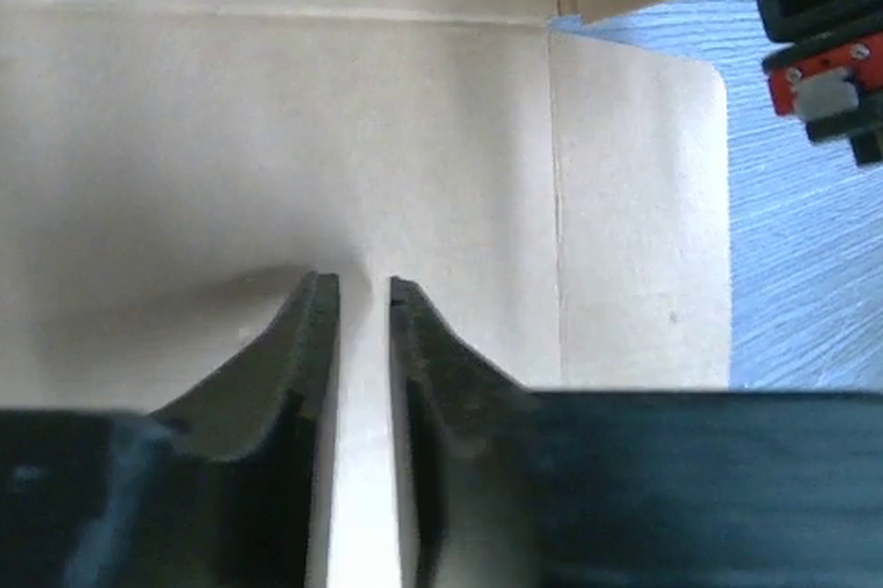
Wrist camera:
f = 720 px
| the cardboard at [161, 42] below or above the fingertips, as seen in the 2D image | above |
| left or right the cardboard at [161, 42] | left |
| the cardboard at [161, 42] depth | 5.5 in |
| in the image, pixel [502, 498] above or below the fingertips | below |
